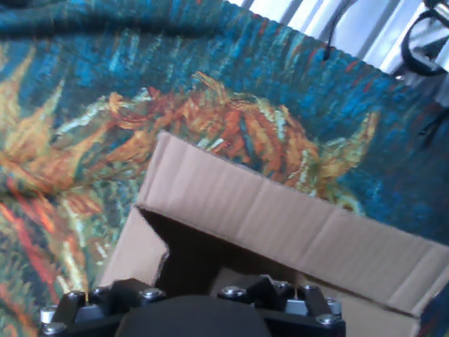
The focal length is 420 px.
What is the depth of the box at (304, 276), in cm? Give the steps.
Actual size ≈ 20.0 cm
Endpoints: (133, 208), (417, 322)
Size in the image = sqrt((417 - 133)^2 + (322 - 208)^2) = 306 px
Depth = focal length * actual size / size in the image = 420 * 20.0 / 306 = 27.5 cm
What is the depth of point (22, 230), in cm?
42.1
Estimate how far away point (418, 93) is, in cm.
40.0
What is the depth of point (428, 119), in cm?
40.6
